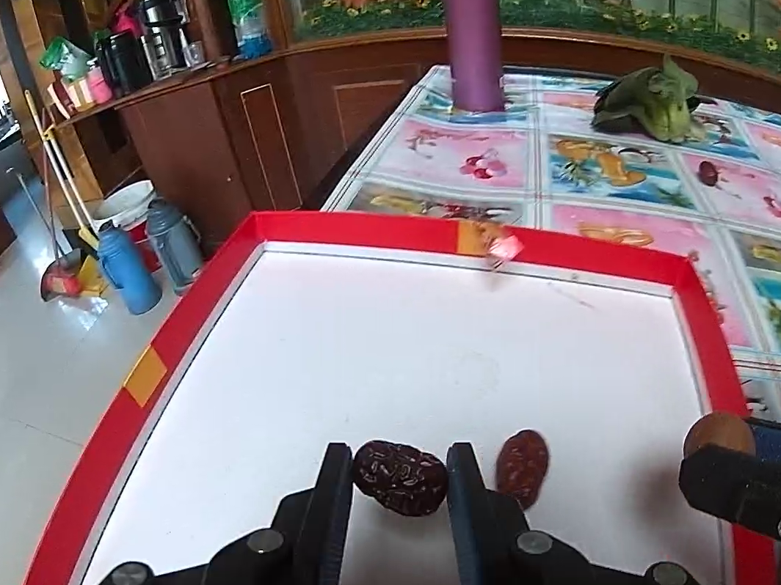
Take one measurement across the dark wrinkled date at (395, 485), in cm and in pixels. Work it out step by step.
Actual size ~ 1.8 cm
Edges: (387, 508), (411, 446)
Apparent size = sqrt((411 - 387)**2 + (508 - 446)**2) = 66 px
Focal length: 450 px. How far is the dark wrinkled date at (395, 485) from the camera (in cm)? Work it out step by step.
Depth = focal length * actual size / apparent size = 450 * 1.8 / 66 = 12.3 cm
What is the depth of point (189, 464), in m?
0.175
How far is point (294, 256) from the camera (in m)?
0.269
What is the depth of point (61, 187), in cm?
149.0
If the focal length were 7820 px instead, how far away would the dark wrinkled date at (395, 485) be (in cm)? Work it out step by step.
Depth = focal length * actual size / apparent size = 7820 * 1.8 / 66 = 213.3 cm
